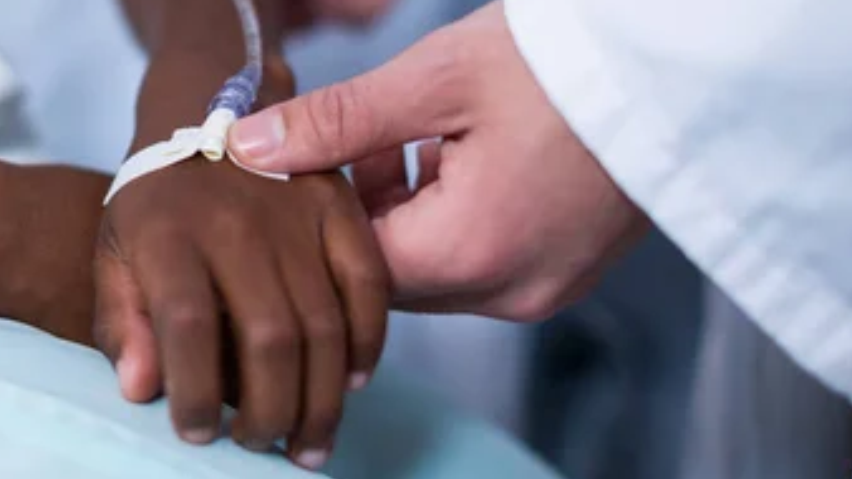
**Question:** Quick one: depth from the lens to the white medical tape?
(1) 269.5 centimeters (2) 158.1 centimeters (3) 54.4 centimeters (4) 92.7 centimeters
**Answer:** 3

